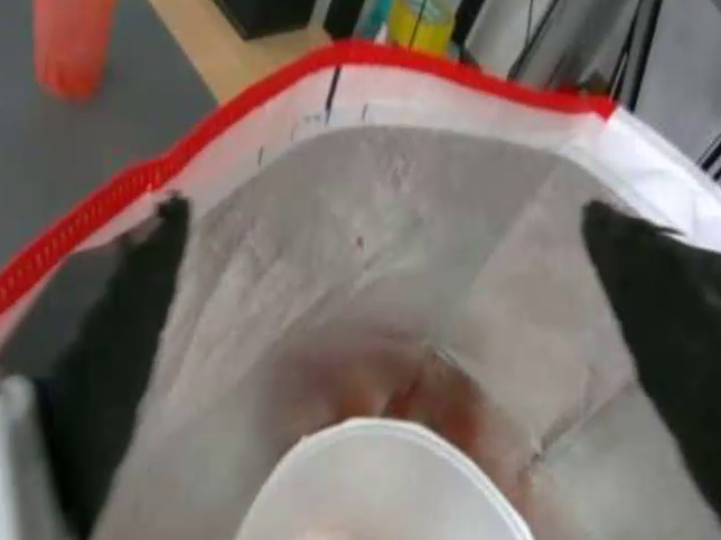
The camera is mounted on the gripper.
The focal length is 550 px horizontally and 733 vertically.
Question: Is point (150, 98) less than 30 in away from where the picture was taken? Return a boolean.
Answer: true

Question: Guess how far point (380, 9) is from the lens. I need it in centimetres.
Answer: approx. 101.6 cm

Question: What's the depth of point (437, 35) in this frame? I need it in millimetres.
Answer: approx. 958 mm

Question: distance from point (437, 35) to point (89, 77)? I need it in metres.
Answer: approx. 0.629 m

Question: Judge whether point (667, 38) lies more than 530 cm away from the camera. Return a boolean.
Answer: false

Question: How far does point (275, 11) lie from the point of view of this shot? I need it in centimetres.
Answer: approx. 68.6 cm

